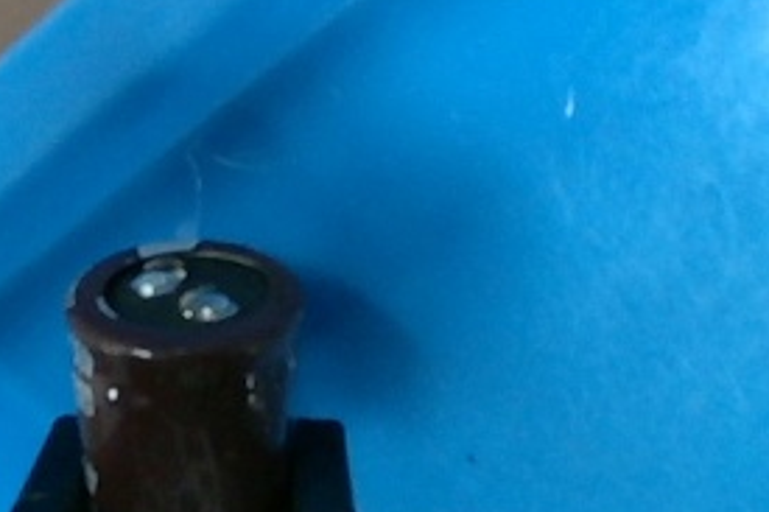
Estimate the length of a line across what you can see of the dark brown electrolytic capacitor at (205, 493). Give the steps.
Actual span ~ 2.4 cm
Edges: (93, 493), (286, 493)
Span in the image = 286 - 93 = 193 px
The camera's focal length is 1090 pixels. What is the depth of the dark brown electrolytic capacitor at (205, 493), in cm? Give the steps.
Distance from the camera = focal length * actual span / span in the image = 1090 * 2.4 / 193 = 13.6 cm
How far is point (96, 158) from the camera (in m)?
0.15
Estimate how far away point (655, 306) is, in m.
0.15
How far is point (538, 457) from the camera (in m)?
0.16
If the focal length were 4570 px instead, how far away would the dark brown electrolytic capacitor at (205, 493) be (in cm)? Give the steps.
Distance from the camera = focal length * actual span / span in the image = 4570 * 2.4 / 193 = 56.8 cm
